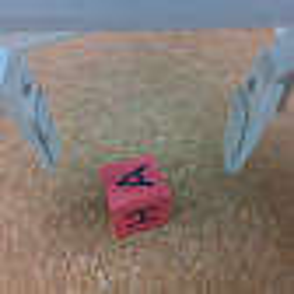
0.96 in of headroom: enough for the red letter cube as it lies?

No.

